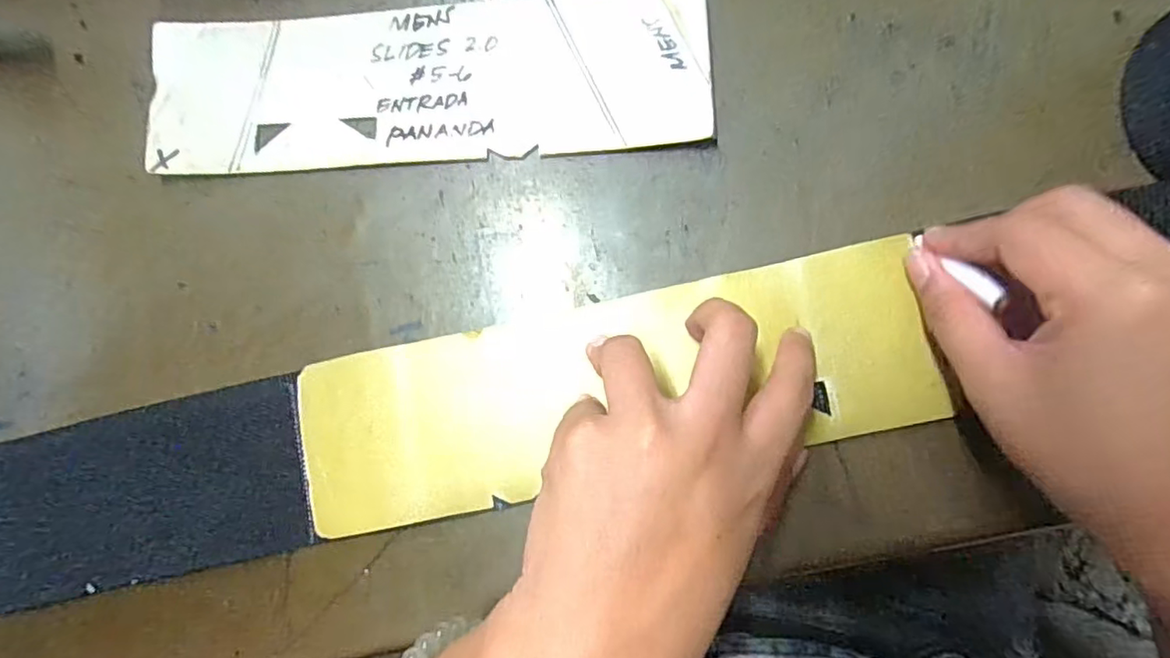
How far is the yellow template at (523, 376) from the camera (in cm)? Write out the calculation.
Edge pixels: (303, 463), (924, 325)
Actual span ≈ 27.0 cm
Span in pixels = √((924 − 303)² + (463 − 325)²) = 636 px
Focal length ≈ 590 px
Distance = focal length × actual span ÷ span in pixels = 590 × 27.0 ÷ 636 = 25.0 cm
